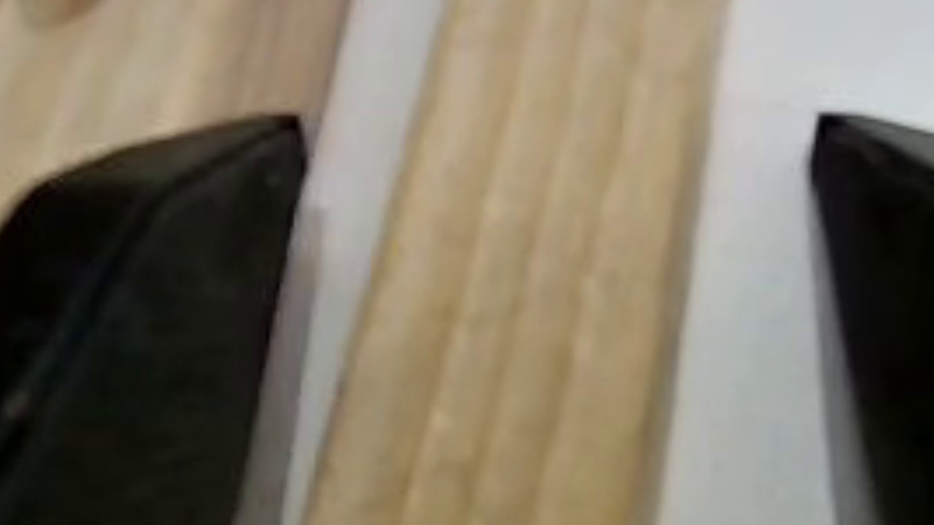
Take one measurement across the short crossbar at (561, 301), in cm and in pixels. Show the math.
Physical span ≈ 2.7 cm
Edge pixels: (373, 274), (681, 319)
Span in the image = √((681 - 373)² + (319 - 274)²) = 311 px
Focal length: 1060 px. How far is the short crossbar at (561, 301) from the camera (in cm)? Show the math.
Distance = focal length · physical span / span in the image = 1060 · 2.7 / 311 = 9.2 cm
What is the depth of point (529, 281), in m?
0.089
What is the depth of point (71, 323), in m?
0.063
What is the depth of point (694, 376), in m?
0.095
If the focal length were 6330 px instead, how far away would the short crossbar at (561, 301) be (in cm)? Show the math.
Distance = focal length · physical span / span in the image = 6330 · 2.7 / 311 = 55.0 cm
